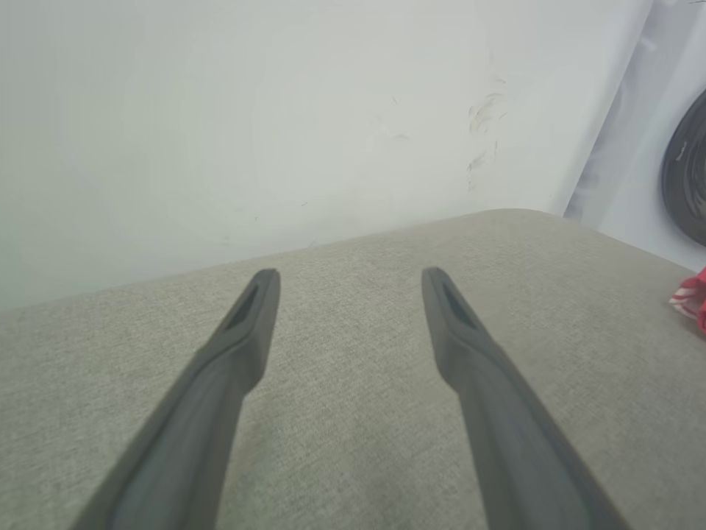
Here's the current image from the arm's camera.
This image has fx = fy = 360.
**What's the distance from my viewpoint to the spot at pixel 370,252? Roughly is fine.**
Maybe 35 centimeters.

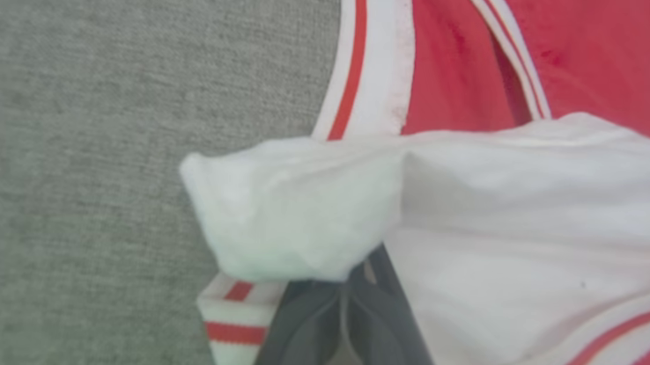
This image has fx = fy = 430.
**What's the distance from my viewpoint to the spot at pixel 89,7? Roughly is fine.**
Maybe 12 centimeters.

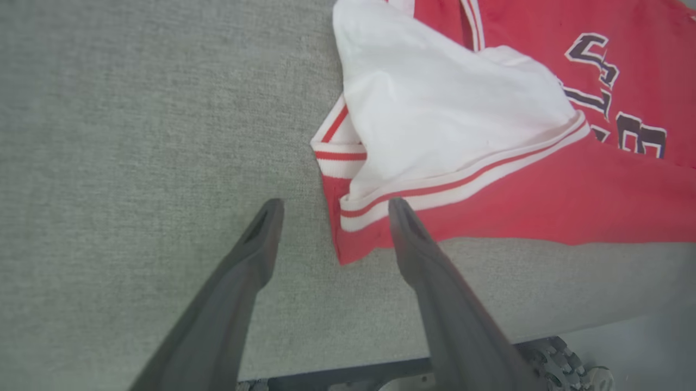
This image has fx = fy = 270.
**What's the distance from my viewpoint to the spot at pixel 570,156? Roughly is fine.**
Maybe 17 centimeters.

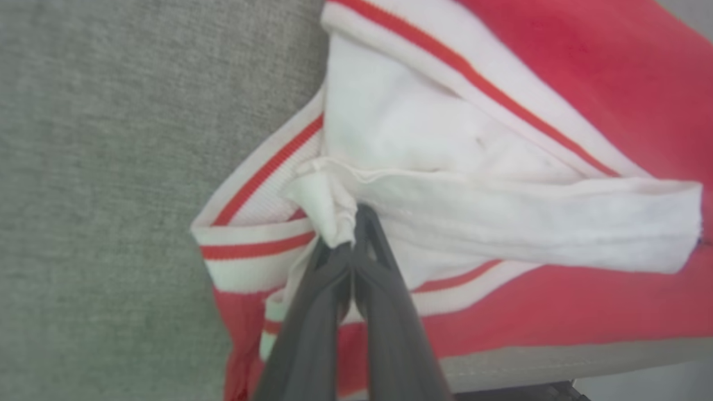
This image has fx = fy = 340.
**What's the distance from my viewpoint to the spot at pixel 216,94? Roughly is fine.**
Maybe 9 centimeters.

